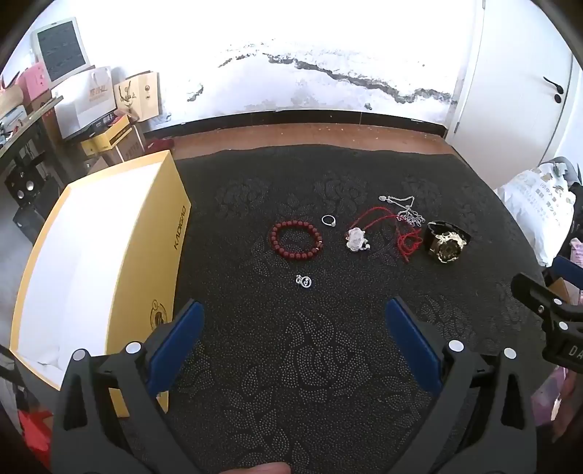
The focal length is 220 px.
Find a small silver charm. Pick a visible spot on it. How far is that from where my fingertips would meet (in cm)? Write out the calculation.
Where the fingertips would meet: pixel (292, 294), depth ≈ 13.1 cm
Small silver charm: pixel (357, 242), depth ≈ 28.2 cm
Ahead = object depth - fingertip depth = 28.2 - 13.1 = 15.1 cm
Right of the fingertips ≈ 8.4 cm
Down from the fingertips ≈ -2.6 cm
Distance = √(ahead² + right² + down²) = √(15.1² + 8.4² + (-2.6)²) = 17.5 cm
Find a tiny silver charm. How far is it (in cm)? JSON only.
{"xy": [302, 280], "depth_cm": 25.9}
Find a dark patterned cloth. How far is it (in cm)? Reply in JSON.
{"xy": [294, 374], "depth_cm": 19.5}
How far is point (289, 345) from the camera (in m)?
0.215
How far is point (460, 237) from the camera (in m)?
0.258
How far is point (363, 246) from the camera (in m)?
0.287
